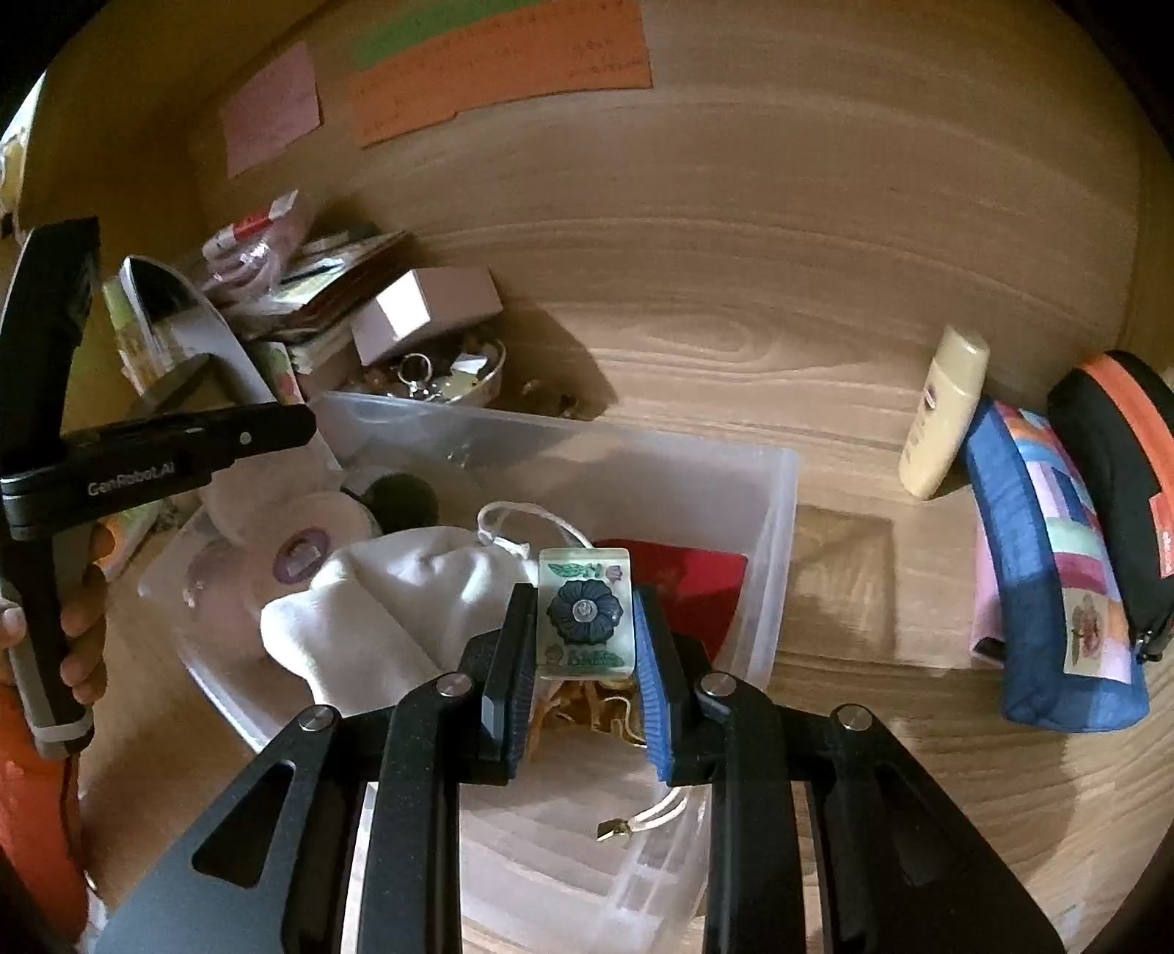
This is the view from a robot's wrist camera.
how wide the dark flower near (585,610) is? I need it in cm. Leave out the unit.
2.0
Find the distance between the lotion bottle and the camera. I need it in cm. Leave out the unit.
16.5
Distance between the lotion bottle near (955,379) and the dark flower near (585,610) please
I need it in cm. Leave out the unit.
21.2
